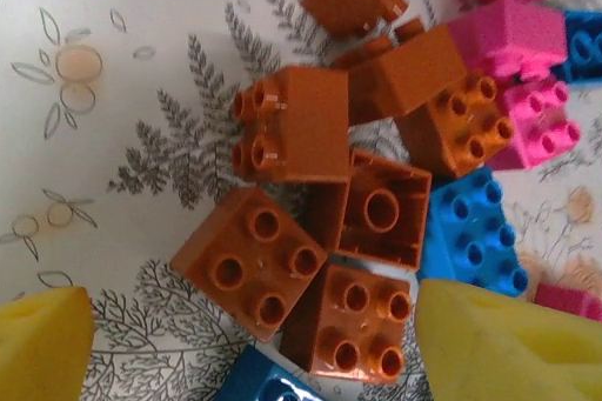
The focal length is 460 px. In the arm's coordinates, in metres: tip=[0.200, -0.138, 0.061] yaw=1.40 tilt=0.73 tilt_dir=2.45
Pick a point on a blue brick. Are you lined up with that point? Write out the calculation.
Blue brick: pixel (258, 391)
Where the gripper would land, going straight down: (209, 287)
Gap right in the image ~ 0.015 m
Gap up in the image ~ -0.028 m
Image right, in the arm's axes = (cos(yaw), sin(yaw)) = (cos(1.40), sin(1.40)) = (0.170, 0.985)
Image up, in the arm's axes = (-sin(yaw), cos(yaw)) = (-0.985, 0.170)
Move = gap right * image right + gap up * image up = 0.015 * (0.170, 0.985) + (-0.028) * (-0.985, 0.170) = (0.030, 0.010) m
Goal = tip + move = (0.200, -0.138) + (0.030, 0.010) = (0.230, -0.128) m
Distance to move = sqrt(0.030**2 + 0.010**2) = 0.032 m
Lined up (within 0.02 m)? 0.032 >= 0.02, so no
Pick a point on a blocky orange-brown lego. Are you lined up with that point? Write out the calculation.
Blocky orange-brown lego: pixel (249, 258)
Where the gripper would land, going straight down: (209, 287)
Gap right in the image ~ 0.012 m
Gap up in the image ~ 0.007 m
Image right, in the arm's axes = (cos(yaw), sin(yaw)) = (cos(1.40), sin(1.40)) = (0.170, 0.985)
Image up, in the arm's axes = (-sin(yaw), cos(yaw)) = (-0.985, 0.170)
Move = gap right * image right + gap up * image up = 0.012 * (0.170, 0.985) + 0.007 * (-0.985, 0.170) = (-0.005, 0.013) m
Goal = tip + move = (0.200, -0.138) + (-0.005, 0.013) = (0.195, -0.125) m
Distance to move = sqrt((-0.005)**2 + 0.013**2) = 0.014 m
Lined up (within 0.02 m)? 0.014 < 0.02, so yes
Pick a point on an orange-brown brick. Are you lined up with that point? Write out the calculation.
Orange-brown brick: pixel (450, 134)
Where the gripper would land, going straight down: (209, 287)
Gap right in the image ~ 0.089 m
Gap up in the image ~ 0.046 m
Image right, in the arm's axes = (cos(yaw), sin(yaw)) = (cos(1.40), sin(1.40)) = (0.170, 0.985)
Image up, in the arm's axes = (-sin(yaw), cos(yaw)) = (-0.985, 0.170)
Move = gap right * image right + gap up * image up = 0.089 * (0.170, 0.985) + 0.046 * (-0.985, 0.170) = (-0.030, 0.095) m
Goal = tip + move = (0.200, -0.138) + (-0.030, 0.095) = (0.170, -0.043) m
Distance to move = sqrt((-0.030)**2 + 0.095**2) = 0.100 m
Lined up (within 0.02 m)? 0.100 >= 0.02, so no
